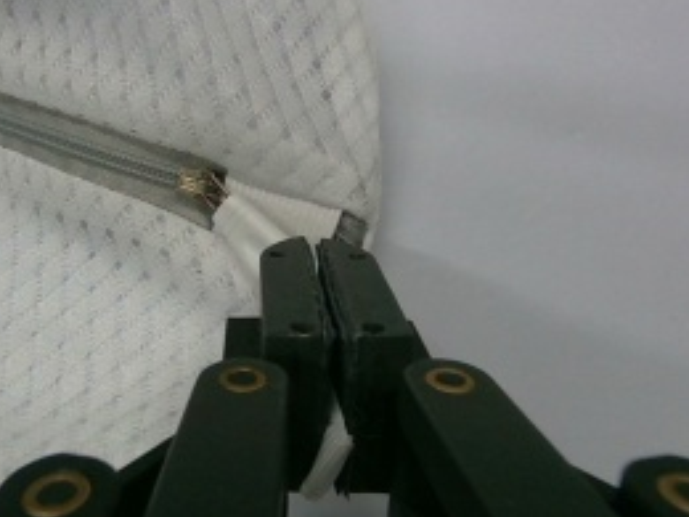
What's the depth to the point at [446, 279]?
Roughly 148 millimetres.
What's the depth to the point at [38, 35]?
Roughly 149 millimetres.
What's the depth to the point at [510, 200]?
Roughly 151 millimetres.
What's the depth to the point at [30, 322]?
Roughly 141 millimetres.
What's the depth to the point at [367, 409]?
Roughly 77 millimetres.
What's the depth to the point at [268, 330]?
Roughly 75 millimetres.
